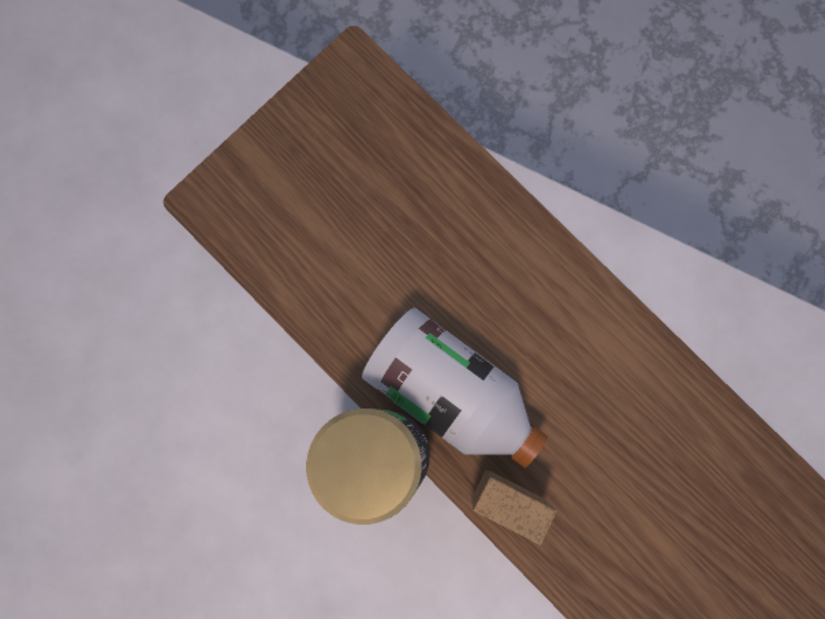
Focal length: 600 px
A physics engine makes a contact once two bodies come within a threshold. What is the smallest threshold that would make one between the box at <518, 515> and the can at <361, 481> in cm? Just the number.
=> 4.1
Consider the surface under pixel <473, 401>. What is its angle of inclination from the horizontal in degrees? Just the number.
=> 3
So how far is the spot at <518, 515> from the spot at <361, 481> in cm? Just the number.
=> 11.5
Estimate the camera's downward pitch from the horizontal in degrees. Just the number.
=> 79
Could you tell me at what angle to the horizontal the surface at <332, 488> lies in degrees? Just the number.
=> 0
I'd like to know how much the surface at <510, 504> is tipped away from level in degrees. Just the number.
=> 0
